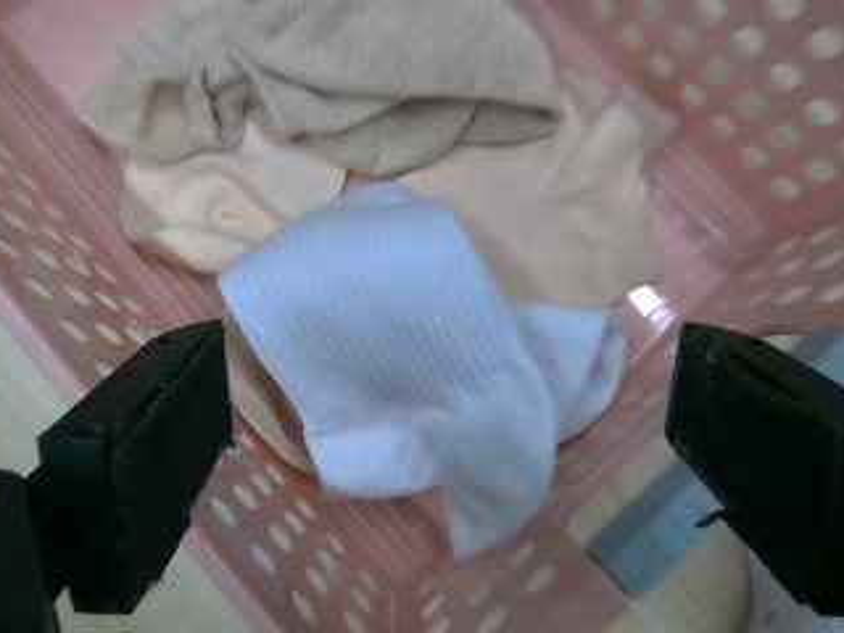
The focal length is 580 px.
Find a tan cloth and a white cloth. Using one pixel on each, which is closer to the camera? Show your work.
Tan cloth: pixel (386, 77), depth: about 19.5 cm
White cloth: pixel (407, 362), depth: about 16.7 cm
Depths: 16.7 < 19.5
Closer: white cloth
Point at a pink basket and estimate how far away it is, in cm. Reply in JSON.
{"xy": [805, 185], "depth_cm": 18.7}
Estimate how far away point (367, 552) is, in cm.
19.5
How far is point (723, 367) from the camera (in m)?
0.082
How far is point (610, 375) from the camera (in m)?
0.187
